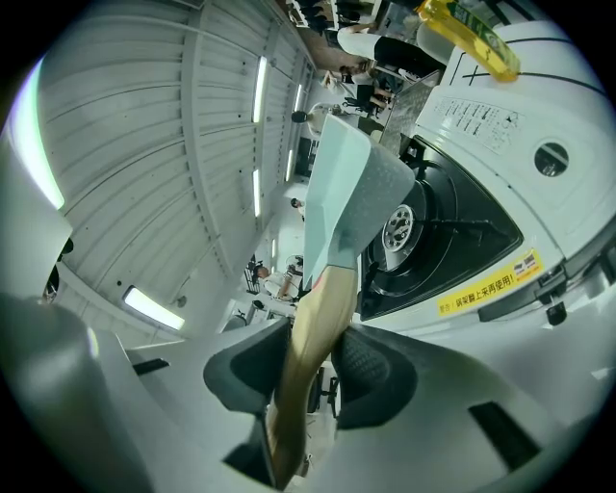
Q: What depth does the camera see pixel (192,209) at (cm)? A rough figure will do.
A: 193
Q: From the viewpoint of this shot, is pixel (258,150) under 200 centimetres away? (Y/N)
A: N
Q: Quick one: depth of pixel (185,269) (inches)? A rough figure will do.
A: 81
